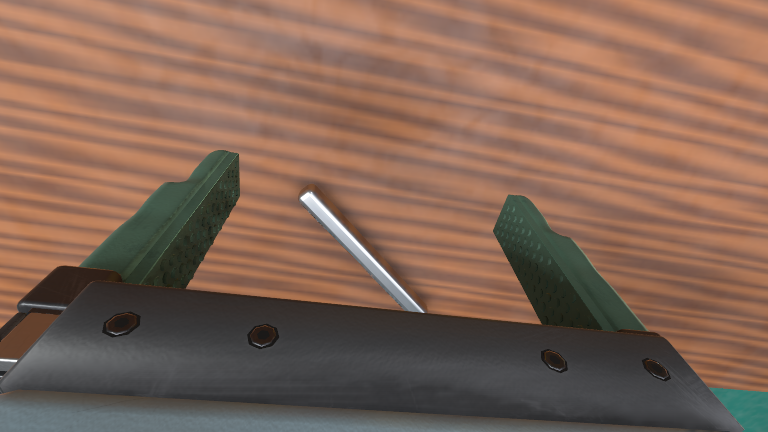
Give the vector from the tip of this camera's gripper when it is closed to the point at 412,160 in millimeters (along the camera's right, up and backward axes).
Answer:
(24, 33, -117)

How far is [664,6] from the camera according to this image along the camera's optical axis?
22.9 centimetres

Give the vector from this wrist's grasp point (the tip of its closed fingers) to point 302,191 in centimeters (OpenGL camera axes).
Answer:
(-5.7, 0.9, -11.2)

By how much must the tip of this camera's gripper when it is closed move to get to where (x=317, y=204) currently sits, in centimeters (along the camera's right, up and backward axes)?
(-4.6, 0.0, -11.3)

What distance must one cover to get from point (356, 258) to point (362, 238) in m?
0.02

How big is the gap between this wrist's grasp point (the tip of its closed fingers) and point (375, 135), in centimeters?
11.7

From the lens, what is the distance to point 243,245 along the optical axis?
29.7 cm

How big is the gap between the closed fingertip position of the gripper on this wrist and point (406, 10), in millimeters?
139

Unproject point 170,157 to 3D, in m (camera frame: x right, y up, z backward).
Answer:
(-0.154, 0.042, -0.259)

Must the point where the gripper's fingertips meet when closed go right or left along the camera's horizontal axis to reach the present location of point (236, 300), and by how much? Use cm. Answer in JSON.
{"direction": "left", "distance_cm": 2.2}

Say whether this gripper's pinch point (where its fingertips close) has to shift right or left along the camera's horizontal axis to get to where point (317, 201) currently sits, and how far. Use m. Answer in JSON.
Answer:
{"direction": "left", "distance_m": 0.046}

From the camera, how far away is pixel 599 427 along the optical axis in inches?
2.15

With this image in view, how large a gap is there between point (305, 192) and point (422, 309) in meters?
0.15

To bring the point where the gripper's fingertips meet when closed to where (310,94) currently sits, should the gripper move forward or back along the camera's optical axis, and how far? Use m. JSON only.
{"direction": "forward", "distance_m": 0.091}

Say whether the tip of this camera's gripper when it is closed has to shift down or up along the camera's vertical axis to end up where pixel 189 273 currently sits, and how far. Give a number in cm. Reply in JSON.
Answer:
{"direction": "down", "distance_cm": 2.6}

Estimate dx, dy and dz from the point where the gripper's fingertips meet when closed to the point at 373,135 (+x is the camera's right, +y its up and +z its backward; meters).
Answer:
(-0.004, 0.049, -0.107)

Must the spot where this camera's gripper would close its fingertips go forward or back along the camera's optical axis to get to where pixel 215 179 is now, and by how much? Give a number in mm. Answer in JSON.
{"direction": "back", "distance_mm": 33}

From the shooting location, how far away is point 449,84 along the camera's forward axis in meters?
0.24

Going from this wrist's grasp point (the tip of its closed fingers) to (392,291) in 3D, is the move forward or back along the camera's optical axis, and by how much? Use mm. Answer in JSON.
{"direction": "forward", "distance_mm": 155}
